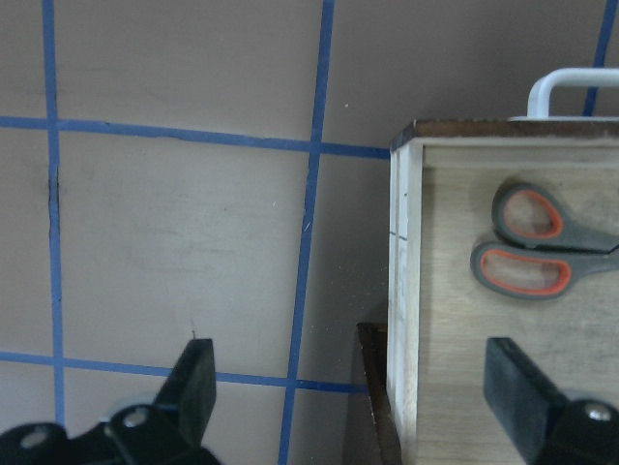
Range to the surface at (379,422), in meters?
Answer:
I'd say 0.296 meters.
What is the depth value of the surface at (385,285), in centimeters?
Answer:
Looks like 43.8 centimeters.
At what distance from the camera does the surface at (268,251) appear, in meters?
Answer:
The camera is 0.432 meters from the surface at (268,251).
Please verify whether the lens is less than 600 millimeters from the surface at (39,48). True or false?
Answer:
True
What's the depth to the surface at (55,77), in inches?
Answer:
About 15.7 inches.
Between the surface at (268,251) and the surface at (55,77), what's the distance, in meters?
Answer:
About 0.244 meters apart.
